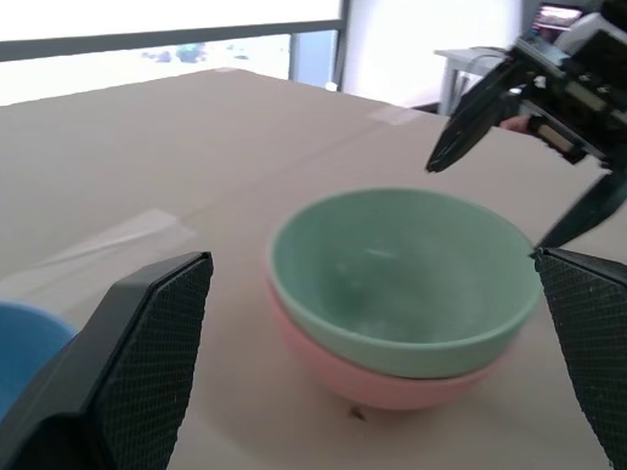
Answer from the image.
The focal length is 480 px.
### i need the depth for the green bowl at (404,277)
About 29.6 centimeters.

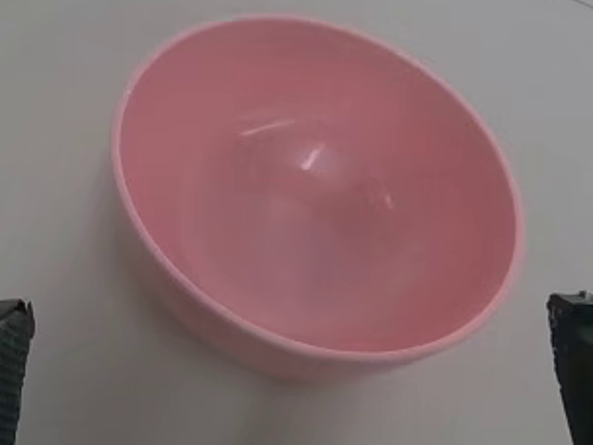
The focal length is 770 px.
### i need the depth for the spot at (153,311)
About 25.6 centimeters.

